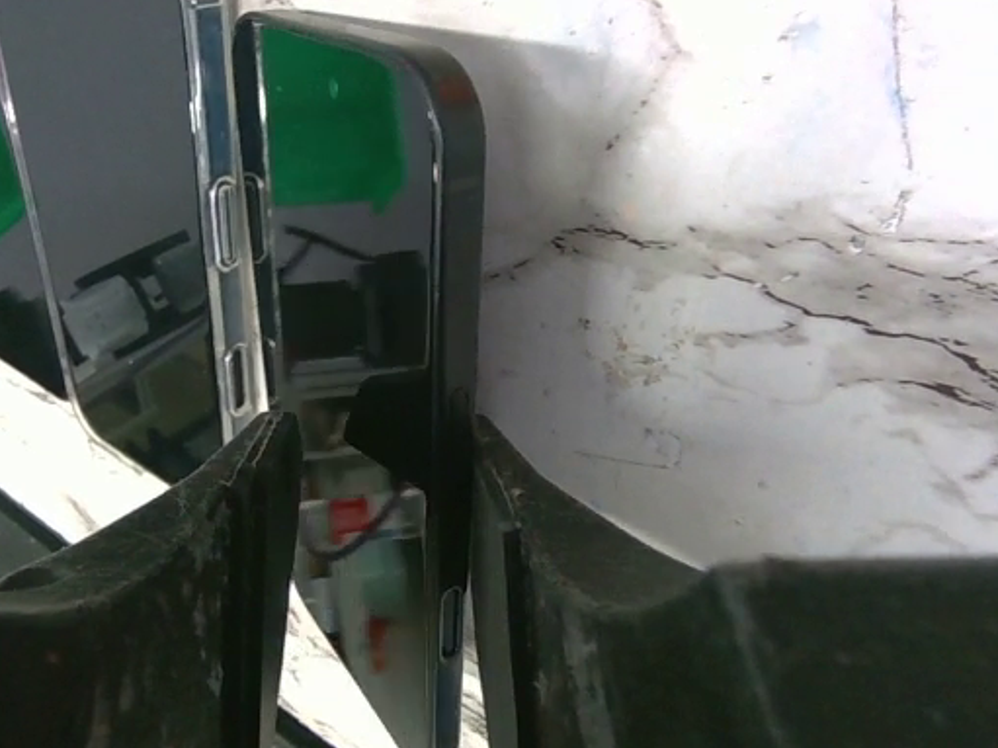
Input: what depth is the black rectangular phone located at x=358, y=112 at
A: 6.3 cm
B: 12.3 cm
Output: B
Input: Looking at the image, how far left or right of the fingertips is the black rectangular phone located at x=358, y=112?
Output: left 0.2 cm
